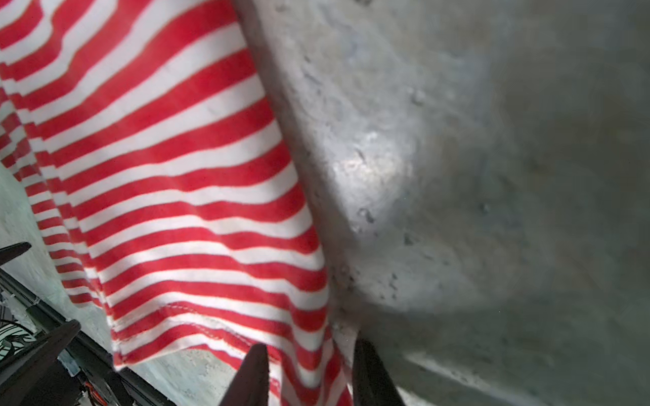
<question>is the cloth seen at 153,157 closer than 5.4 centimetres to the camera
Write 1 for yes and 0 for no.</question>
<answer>0</answer>
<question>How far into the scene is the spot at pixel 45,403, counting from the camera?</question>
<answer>34.0 centimetres.</answer>
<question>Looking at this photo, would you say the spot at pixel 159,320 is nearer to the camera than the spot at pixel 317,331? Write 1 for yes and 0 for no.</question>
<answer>0</answer>
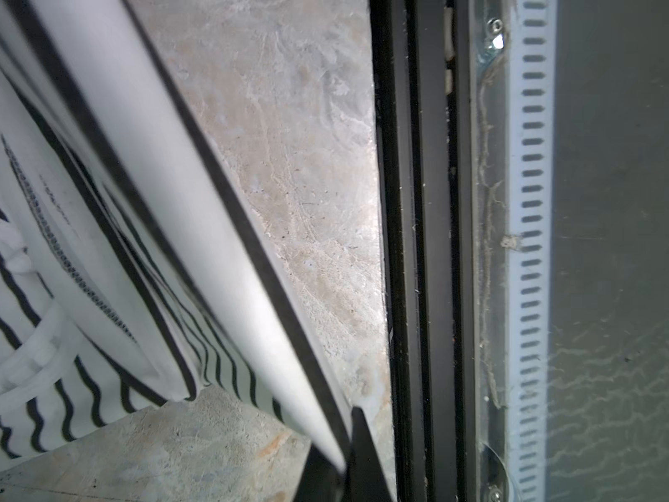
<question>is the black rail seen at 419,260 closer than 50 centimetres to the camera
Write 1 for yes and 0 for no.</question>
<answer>1</answer>
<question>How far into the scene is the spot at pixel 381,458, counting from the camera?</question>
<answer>23.0 centimetres.</answer>
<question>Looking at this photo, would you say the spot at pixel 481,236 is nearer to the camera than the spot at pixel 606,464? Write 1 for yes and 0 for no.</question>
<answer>1</answer>
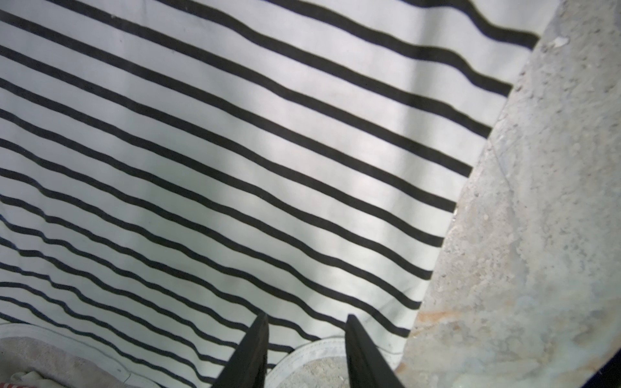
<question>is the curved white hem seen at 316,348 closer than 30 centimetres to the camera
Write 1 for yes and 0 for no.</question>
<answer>1</answer>
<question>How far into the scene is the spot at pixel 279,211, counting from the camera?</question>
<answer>13.4 centimetres.</answer>
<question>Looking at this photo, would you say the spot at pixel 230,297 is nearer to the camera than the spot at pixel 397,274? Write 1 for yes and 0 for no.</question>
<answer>0</answer>
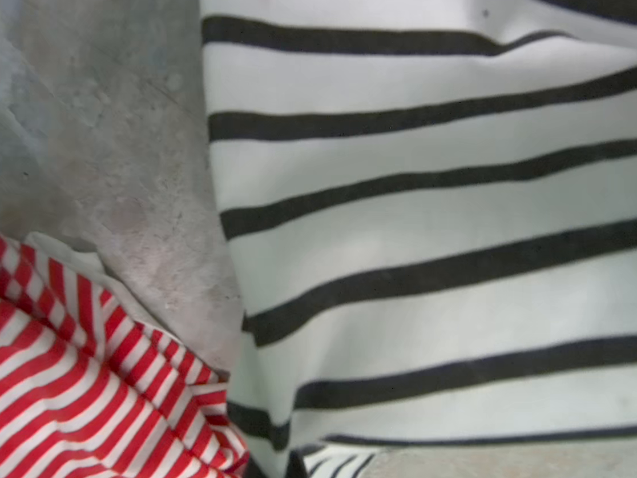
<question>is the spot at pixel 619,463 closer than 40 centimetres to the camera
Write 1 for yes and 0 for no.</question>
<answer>1</answer>
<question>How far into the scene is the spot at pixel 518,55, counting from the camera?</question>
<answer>11.0 centimetres.</answer>
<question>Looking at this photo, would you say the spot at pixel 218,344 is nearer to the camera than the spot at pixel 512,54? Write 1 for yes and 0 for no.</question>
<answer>0</answer>
